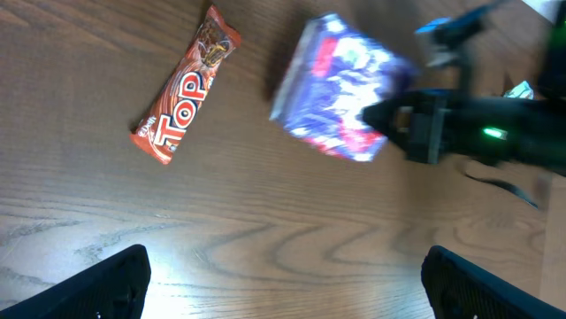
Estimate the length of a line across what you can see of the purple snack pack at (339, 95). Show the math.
Actual span ~ 12.9 cm
Edges: (317, 147), (365, 37)
Span in pixels = sqrt((365 - 317)**2 + (147 - 37)**2) = 120 px
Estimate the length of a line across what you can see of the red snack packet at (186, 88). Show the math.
Actual span ~ 17.1 cm
Edges: (147, 152), (226, 24)
Span in pixels = sqrt((226 - 147)**2 + (152 - 24)**2) = 150 px
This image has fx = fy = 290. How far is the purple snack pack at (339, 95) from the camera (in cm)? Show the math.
Depth = focal length * actual span / span in pixels = 290 * 12.9 / 120 = 31.2 cm
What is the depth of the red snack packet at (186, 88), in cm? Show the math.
Depth = focal length * actual span / span in pixels = 290 * 17.1 / 150 = 33.1 cm
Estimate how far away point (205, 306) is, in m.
0.355
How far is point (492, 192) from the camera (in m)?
0.633
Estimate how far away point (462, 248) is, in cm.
59.2
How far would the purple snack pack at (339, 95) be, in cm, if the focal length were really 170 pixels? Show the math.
Depth = focal length * actual span / span in pixels = 170 * 12.9 / 120 = 18.3 cm
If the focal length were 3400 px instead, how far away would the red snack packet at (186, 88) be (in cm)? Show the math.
Depth = focal length * actual span / span in pixels = 3400 * 17.1 / 150 = 387.6 cm
